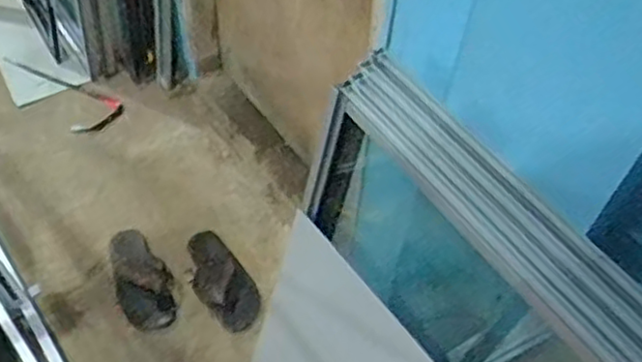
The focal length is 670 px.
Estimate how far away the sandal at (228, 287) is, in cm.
163.0
